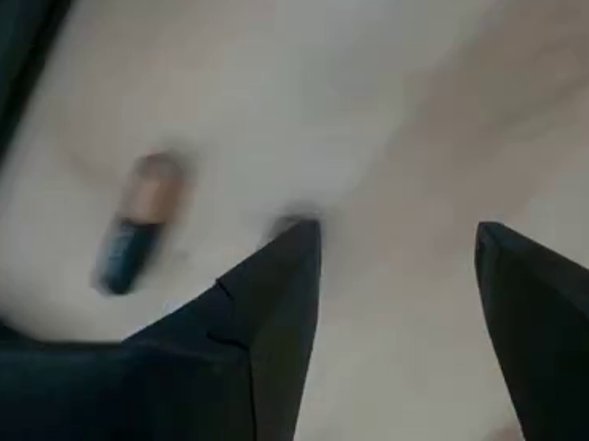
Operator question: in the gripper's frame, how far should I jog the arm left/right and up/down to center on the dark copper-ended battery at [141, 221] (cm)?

left: 8.3cm; down: 2.3cm

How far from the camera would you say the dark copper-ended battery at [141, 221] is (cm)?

17.5cm

